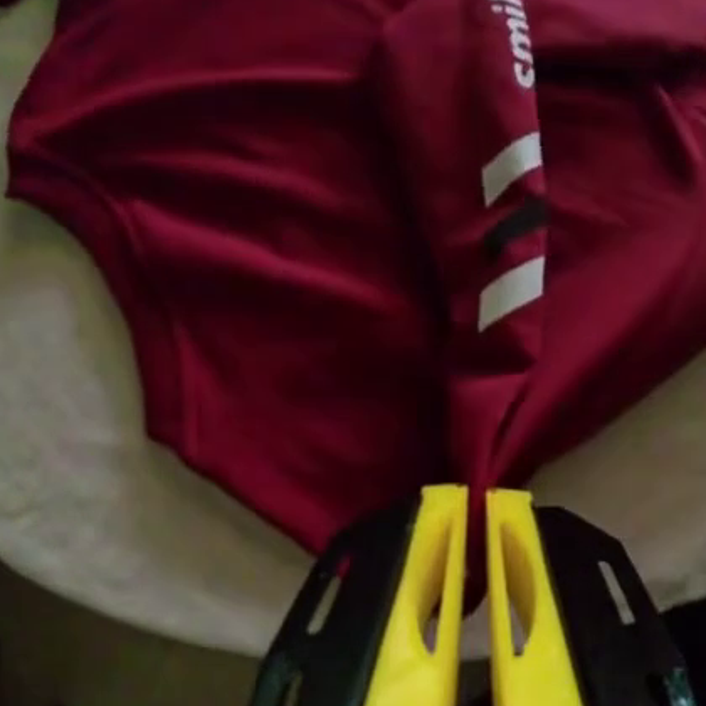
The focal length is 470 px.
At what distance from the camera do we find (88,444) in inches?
8.17

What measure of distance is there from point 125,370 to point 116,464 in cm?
4.1

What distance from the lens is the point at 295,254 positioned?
7.61 inches

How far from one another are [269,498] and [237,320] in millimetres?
72

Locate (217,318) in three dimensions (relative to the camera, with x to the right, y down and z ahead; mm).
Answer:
(-55, -16, 199)

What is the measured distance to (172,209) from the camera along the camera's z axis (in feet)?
0.671

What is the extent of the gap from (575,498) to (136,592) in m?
0.213

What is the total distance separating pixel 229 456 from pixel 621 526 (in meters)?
0.177

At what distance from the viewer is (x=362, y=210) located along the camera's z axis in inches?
7.48

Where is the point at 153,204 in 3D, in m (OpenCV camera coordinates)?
(-0.089, -0.068, 0.206)

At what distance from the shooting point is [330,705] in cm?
6.0

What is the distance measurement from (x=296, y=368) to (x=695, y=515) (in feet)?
0.661

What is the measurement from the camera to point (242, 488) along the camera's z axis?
0.184 metres

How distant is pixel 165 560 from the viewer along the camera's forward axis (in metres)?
0.201

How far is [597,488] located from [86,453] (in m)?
0.236

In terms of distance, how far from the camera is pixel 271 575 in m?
0.196

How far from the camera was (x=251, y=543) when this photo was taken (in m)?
0.198

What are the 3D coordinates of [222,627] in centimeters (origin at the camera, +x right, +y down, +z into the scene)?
(-6.8, 12.2, 19.7)
